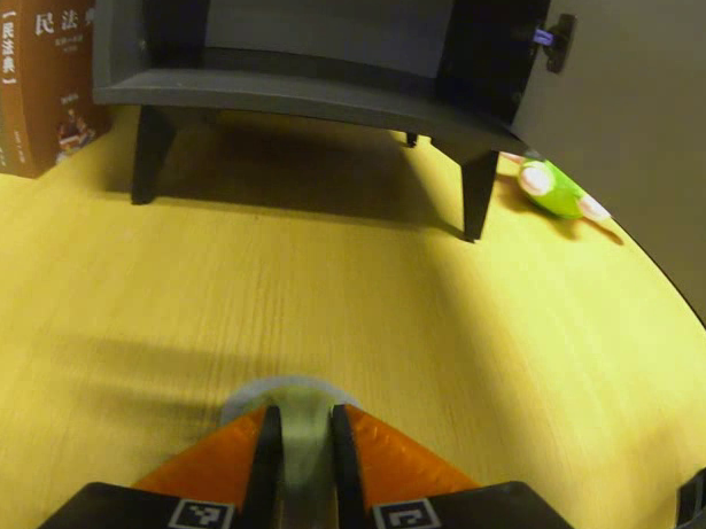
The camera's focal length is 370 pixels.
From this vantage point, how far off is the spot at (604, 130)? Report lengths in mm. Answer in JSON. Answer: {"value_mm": 183}
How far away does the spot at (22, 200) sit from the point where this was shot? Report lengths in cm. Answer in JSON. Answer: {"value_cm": 25.7}
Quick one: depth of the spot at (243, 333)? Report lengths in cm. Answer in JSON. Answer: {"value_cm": 22.3}
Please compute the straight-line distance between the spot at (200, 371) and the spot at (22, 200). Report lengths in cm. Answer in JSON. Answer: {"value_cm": 29.4}
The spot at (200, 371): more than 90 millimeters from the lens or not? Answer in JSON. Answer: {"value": true}
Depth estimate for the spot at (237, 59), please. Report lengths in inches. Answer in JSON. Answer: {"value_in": 13.4}
